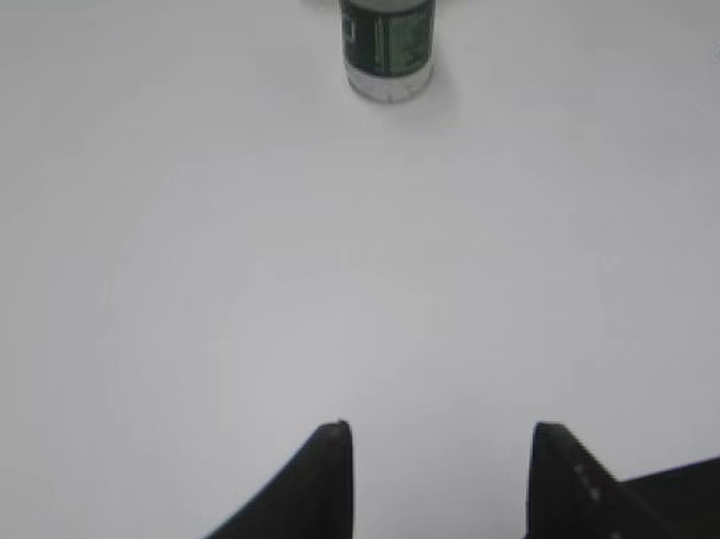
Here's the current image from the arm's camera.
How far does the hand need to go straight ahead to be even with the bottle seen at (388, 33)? 31 centimeters
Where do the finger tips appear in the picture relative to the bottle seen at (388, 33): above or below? below
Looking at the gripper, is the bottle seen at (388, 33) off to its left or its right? left
